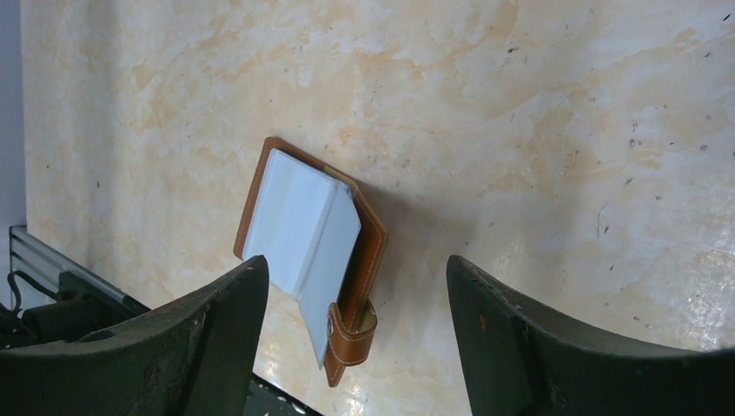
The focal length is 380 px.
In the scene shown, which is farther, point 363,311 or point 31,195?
point 31,195

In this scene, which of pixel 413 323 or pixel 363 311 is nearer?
pixel 363 311

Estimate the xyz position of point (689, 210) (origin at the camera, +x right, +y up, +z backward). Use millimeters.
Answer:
(139, -1, -160)

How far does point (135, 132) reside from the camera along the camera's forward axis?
390 mm

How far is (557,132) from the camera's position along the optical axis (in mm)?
185

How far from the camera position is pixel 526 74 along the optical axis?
0.191 meters

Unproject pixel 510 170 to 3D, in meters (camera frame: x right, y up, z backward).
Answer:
(0.075, 0.020, -0.198)

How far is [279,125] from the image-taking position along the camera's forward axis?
283 millimetres

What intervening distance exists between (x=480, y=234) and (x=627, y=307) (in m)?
0.076

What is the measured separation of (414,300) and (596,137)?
5.23 inches

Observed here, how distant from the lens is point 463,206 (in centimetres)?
21.3

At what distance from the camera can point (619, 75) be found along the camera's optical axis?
0.557 ft

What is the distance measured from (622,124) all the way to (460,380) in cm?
16.2

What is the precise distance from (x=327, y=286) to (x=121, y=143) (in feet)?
1.100

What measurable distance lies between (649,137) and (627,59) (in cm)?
3.7

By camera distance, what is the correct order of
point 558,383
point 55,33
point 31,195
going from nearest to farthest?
point 558,383, point 55,33, point 31,195

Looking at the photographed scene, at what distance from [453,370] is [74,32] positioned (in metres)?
0.555

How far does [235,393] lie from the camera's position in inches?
4.29

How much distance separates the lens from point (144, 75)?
14.74 inches

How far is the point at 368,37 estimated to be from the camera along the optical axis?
23.7 cm

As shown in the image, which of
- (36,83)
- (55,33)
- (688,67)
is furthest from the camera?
(36,83)

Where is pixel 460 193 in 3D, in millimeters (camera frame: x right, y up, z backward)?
(52, 8, -213)

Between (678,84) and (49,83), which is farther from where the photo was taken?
(49,83)
